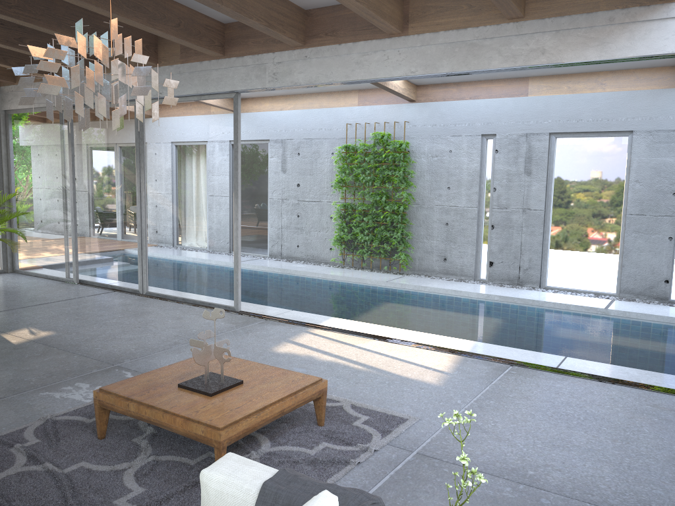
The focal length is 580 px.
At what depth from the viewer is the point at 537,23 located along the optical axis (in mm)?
5041

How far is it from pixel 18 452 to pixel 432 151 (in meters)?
8.15

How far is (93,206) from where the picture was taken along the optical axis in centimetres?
887

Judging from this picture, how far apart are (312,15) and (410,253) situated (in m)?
5.33

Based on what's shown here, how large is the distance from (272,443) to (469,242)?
6955 millimetres

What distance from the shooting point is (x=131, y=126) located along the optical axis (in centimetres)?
823

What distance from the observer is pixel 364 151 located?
10758 millimetres

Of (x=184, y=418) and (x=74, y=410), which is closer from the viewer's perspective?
(x=184, y=418)

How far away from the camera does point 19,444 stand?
12.0 ft

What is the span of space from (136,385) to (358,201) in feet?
25.4

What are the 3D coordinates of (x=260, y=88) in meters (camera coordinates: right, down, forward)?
(-0.89, -1.91, 6.79)

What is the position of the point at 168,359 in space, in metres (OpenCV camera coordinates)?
(-1.59, 1.00, 5.48)

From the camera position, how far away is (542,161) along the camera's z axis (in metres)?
9.25

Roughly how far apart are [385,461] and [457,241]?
696 centimetres

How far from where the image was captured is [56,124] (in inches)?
356

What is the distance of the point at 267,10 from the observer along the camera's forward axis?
5.79 metres

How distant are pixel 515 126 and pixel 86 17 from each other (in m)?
6.39

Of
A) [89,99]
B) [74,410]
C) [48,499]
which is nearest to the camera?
[89,99]

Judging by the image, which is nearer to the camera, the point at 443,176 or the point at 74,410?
the point at 74,410

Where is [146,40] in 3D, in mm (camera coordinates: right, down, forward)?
(-2425, -2692, 7403)

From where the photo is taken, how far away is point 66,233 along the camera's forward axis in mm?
9163

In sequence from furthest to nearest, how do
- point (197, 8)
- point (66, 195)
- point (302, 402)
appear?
point (66, 195)
point (197, 8)
point (302, 402)

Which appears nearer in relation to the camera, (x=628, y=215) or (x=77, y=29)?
(x=77, y=29)
